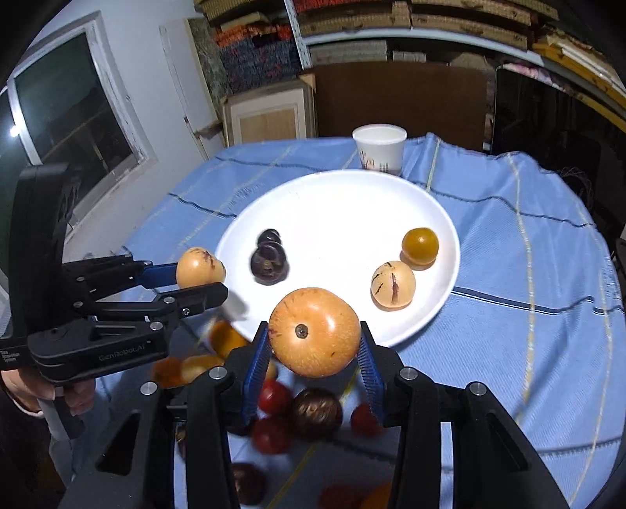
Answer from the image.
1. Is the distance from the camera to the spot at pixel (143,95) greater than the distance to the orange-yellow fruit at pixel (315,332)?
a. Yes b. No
a. Yes
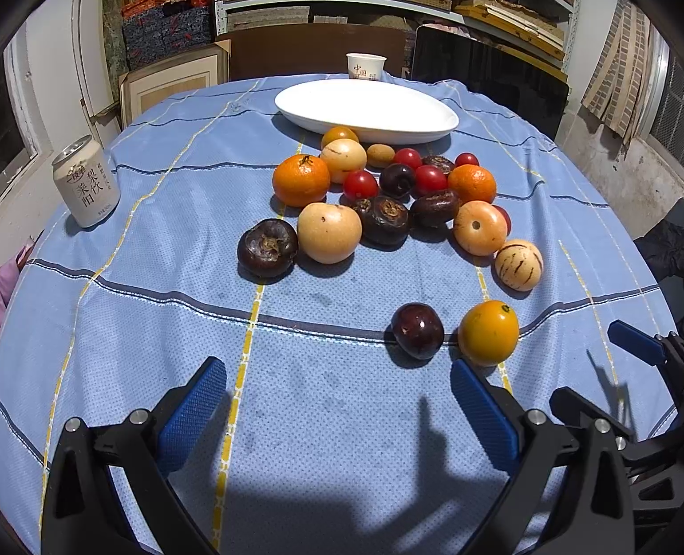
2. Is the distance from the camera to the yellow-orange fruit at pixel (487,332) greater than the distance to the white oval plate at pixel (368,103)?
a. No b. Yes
a. No
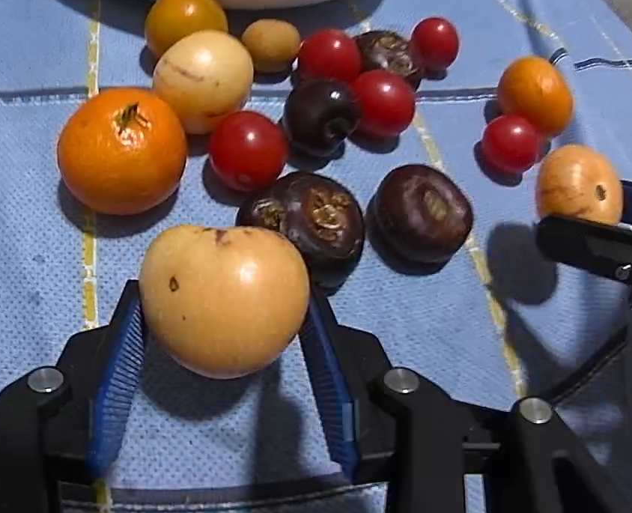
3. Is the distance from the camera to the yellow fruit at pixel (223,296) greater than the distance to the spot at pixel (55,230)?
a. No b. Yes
a. No
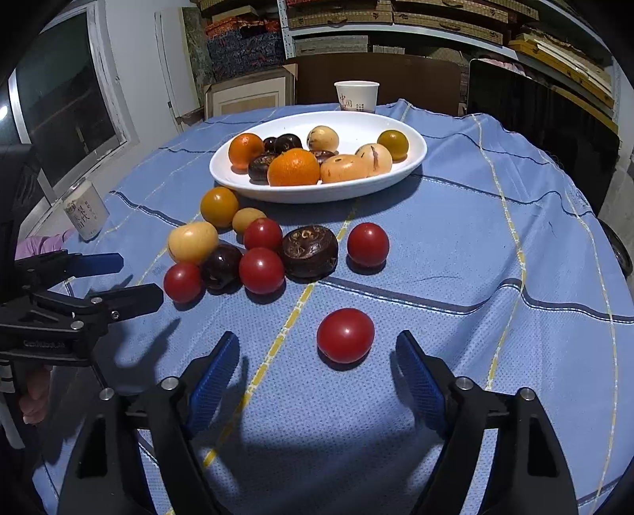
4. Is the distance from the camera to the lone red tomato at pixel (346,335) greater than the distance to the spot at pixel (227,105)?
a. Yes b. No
b. No
